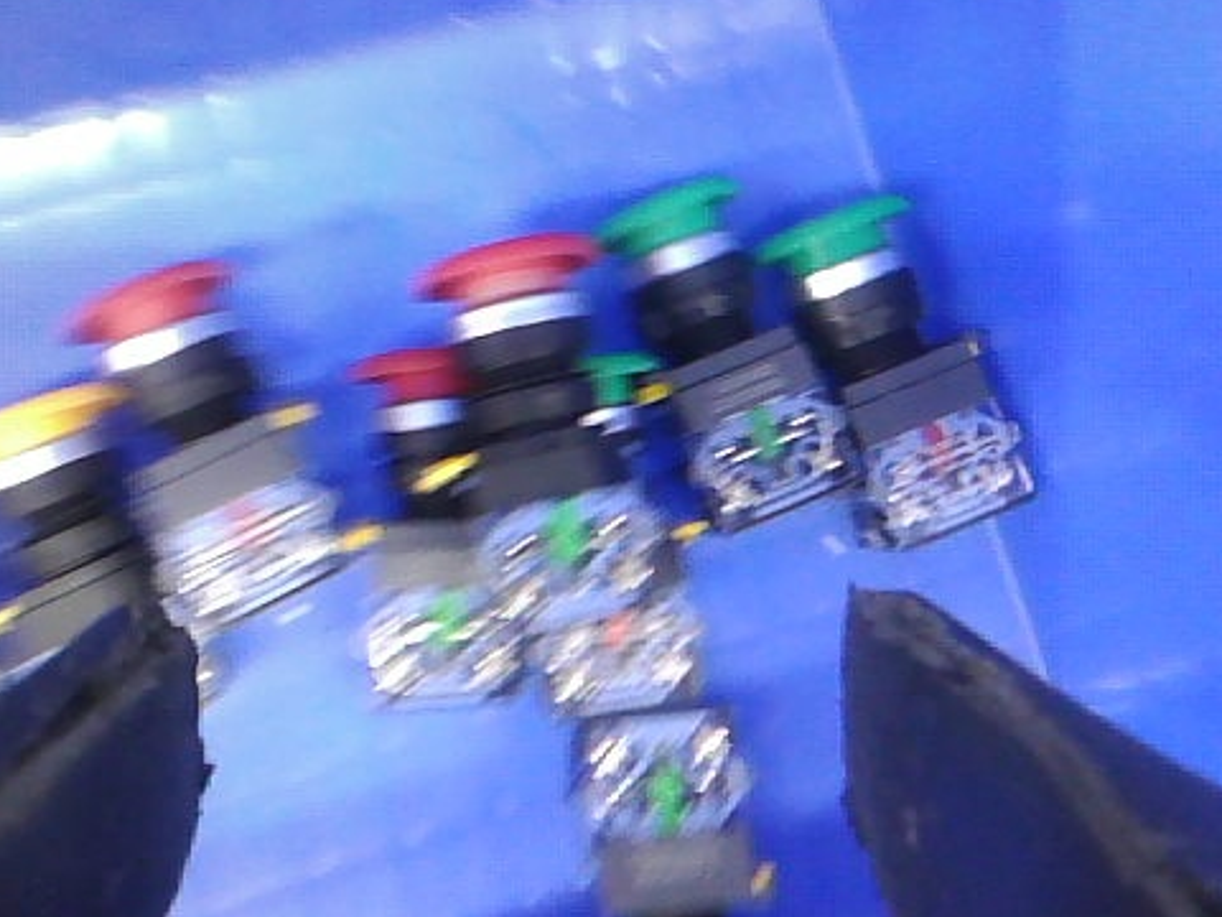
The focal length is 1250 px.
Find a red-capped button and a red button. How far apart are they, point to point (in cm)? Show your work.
Red-capped button: at (171, 296), depth ≈ 27.0 cm
Red button: at (416, 375), depth ≈ 27.3 cm
Gap across the image ≈ 5.5 cm
Depth gap = 27.3 - 27.0 = 0.3 cm
Distance = √(gap across the image² + depth gap²) = √(5.5² + 0.3²) = 5.5 cm
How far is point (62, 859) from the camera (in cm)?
8.6
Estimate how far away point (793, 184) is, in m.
0.318
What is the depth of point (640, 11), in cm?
32.4
